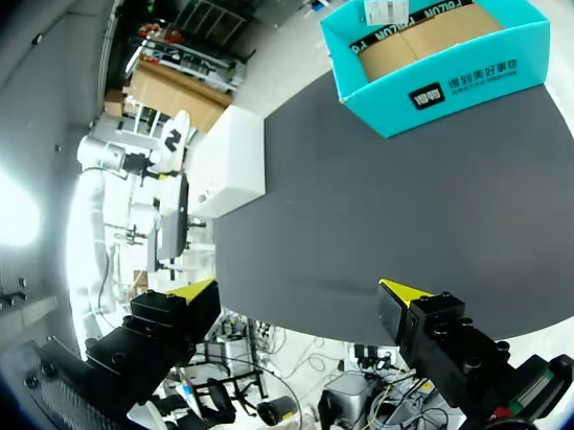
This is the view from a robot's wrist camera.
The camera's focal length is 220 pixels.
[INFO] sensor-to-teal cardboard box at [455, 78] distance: 0.7 feet
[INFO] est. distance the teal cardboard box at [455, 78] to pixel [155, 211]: 12.6 feet
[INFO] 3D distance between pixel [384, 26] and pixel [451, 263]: 1.8 feet
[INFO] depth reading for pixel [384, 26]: 1.1 feet
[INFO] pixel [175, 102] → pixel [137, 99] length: 2.5 feet
